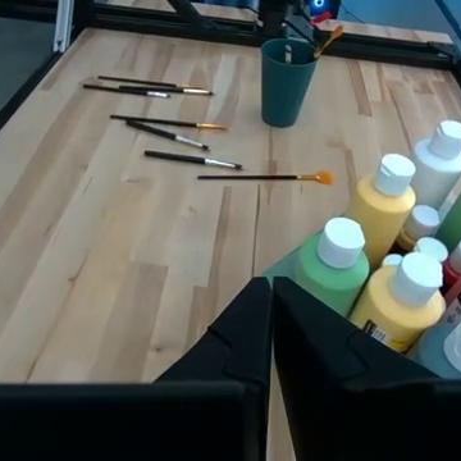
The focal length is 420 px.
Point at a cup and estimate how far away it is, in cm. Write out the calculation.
Position in the image: (286, 77)
Opposite edges: (261, 83), (309, 83)
Apparent span = 309 - 261 = 48 px
Actual span ≈ 6.6 cm
Depth = focal length × actual span / apparent span = 420 × 6.6 / 48 = 57.8 cm
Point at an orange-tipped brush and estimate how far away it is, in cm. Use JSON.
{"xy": [323, 177], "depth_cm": 55.7}
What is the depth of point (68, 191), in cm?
49.9
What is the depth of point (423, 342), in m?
0.253
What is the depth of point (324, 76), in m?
0.747
